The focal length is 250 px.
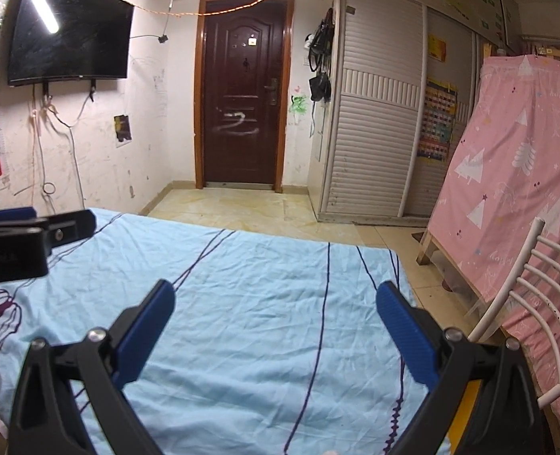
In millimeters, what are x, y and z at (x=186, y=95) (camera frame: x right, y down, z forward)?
(-909, -1271, 2022)

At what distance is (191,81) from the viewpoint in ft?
6.422

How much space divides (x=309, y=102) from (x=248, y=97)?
593 millimetres

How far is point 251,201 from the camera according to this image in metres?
2.318

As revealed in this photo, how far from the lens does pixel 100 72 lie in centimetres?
89.3

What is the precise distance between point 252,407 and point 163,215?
81.19 inches

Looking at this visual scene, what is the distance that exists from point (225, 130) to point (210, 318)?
2.343m

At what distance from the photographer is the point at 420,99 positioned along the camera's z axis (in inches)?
60.00

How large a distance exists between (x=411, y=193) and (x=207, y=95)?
84.32 inches

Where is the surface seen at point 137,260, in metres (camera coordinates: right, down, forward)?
(-0.190, 0.046, 0.288)

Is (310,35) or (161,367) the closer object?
(161,367)

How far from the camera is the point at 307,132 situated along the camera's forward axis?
2.255 metres

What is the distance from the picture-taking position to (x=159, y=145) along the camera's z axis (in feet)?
6.781

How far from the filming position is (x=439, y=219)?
134.4 cm

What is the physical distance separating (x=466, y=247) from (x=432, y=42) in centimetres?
165.5

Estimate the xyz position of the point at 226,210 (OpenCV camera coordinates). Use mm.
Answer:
(-464, -144, 2095)

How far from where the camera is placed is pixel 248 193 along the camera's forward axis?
2.463 meters

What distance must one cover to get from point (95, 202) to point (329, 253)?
1.487 m

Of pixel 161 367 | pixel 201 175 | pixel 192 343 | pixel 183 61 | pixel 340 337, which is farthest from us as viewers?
pixel 201 175

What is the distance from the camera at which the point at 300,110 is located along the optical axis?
2.146m

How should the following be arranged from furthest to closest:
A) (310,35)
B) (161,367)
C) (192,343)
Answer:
(310,35)
(192,343)
(161,367)

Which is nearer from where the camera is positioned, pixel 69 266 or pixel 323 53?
pixel 69 266

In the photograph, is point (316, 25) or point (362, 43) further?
point (316, 25)
